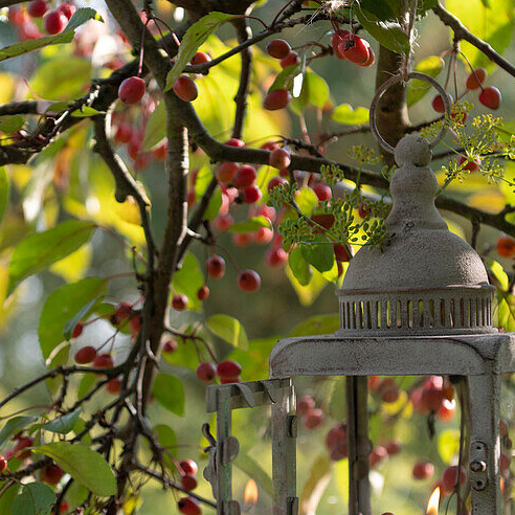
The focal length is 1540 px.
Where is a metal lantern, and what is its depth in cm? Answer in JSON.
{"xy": [492, 448], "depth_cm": 61.1}
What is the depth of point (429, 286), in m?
0.629
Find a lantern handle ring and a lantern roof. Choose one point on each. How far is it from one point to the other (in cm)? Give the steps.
Lantern handle ring: at (406, 80), depth ≈ 63.3 cm
Lantern roof: at (417, 265), depth ≈ 63.2 cm
Offset across the image ≈ 7.7 cm
Depth offset = 63.3 - 63.2 = 0.1 cm
Distance = √(offset across the image² + depth offset²) = √(7.7² + 0.1²) = 7.7 cm
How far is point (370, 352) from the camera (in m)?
0.621
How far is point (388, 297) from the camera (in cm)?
63.6
